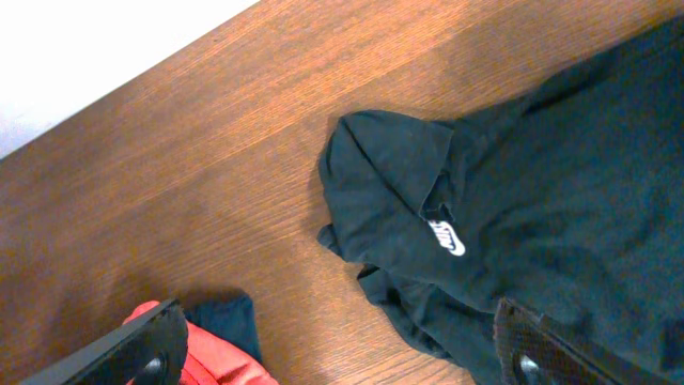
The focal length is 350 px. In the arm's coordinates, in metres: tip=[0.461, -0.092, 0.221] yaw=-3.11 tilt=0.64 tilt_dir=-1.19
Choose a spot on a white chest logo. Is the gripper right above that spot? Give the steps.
White chest logo: pixel (450, 242)
Where the gripper would land: (403, 266)
Error right in the image: about 0.041 m
Error up in the image: about 0.022 m
Image right, in the arm's axes = (cos(yaw), sin(yaw)) = (cos(-3.11), sin(-3.11)) = (-1.000, -0.032)
Image up, in the arm's axes = (-sin(yaw), cos(yaw)) = (0.032, -1.000)
Move = error right * image right + error up * image up = 0.041 * (-1.000, -0.032) + 0.022 * (0.032, -1.000) = (-0.040, -0.023) m
Goal = tip + move = (0.461, -0.092) + (-0.040, -0.023) = (0.421, -0.115) m
Distance to move = sqrt((-0.040)^2 + (-0.023)^2) = 0.046 m
Lined up (within 0.02 m)? 0.046 >= 0.02, so no
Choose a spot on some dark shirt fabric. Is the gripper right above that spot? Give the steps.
Dark shirt fabric: pixel (224, 319)
Where the gripper would land: (403, 266)
Error right in the image: about -0.159 m
Error up in the image: about -0.050 m
Image right, in the arm's axes = (cos(yaw), sin(yaw)) = (cos(-3.11), sin(-3.11)) = (-1.000, -0.032)
Image up, in the arm's axes = (-sin(yaw), cos(yaw)) = (0.032, -1.000)
Move = error right * image right + error up * image up = -0.159 * (-1.000, -0.032) + (-0.050) * (0.032, -1.000) = (0.157, 0.055) m
Goal = tip + move = (0.461, -0.092) + (0.157, 0.055) = (0.618, -0.037) m
Distance to move = sqrt(0.157^2 + 0.055^2) = 0.166 m
Lined up (within 0.02 m)? 0.166 >= 0.02, so no
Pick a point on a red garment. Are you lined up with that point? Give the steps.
Red garment: pixel (219, 365)
Where the gripper would land: (403, 266)
Error right in the image: about -0.149 m
Error up in the image: about -0.082 m
Image right, in the arm's axes = (cos(yaw), sin(yaw)) = (cos(-3.11), sin(-3.11)) = (-1.000, -0.032)
Image up, in the arm's axes = (-sin(yaw), cos(yaw)) = (0.032, -1.000)
Move = error right * image right + error up * image up = -0.149 * (-1.000, -0.032) + (-0.082) * (0.032, -1.000) = (0.146, 0.087) m
Goal = tip + move = (0.461, -0.092) + (0.146, 0.087) = (0.607, -0.005) m
Distance to move = sqrt(0.146^2 + 0.087^2) = 0.170 m
Lined up (within 0.02 m)? 0.170 >= 0.02, so no
